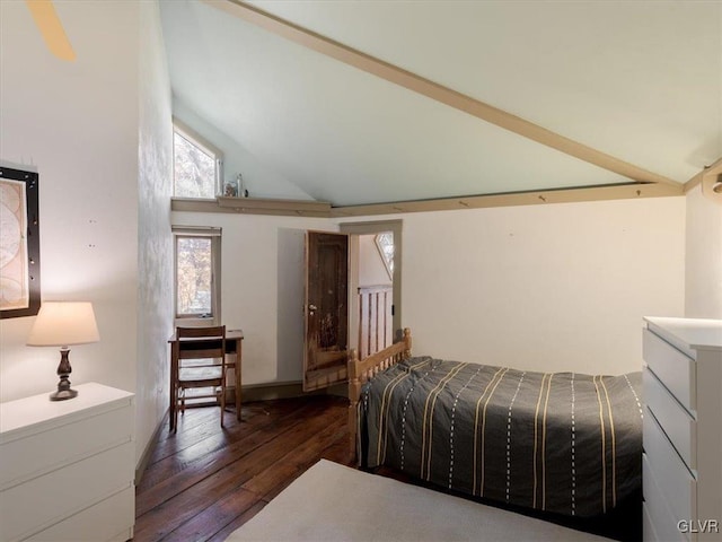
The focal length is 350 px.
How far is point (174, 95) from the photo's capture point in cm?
411

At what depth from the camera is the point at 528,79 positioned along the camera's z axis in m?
1.90

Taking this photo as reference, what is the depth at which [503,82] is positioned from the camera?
201 cm

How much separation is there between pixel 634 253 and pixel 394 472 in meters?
2.54

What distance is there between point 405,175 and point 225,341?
7.92 feet

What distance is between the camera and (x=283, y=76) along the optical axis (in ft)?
9.39

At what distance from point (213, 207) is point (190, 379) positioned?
187 centimetres

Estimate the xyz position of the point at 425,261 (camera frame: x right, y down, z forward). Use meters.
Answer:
(0.69, -0.10, 3.71)

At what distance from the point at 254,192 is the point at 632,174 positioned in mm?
3759

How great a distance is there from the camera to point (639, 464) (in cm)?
183

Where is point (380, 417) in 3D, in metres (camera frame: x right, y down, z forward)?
(0.14, 1.07, 2.54)

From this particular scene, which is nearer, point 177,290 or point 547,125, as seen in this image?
point 547,125

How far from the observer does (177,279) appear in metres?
4.04

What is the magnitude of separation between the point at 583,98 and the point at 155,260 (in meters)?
3.26

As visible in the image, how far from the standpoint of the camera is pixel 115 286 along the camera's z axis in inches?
89.0

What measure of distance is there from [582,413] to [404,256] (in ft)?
7.20

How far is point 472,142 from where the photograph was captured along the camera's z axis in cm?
279

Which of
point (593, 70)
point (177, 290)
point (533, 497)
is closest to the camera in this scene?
point (593, 70)

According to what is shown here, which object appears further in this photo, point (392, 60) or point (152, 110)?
point (152, 110)

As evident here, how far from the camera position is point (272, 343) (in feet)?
13.5

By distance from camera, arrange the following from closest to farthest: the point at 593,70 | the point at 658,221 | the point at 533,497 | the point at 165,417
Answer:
1. the point at 593,70
2. the point at 533,497
3. the point at 658,221
4. the point at 165,417

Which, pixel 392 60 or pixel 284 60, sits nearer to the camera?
pixel 392 60

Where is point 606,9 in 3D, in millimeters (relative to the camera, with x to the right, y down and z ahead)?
(920, -979, 1306)
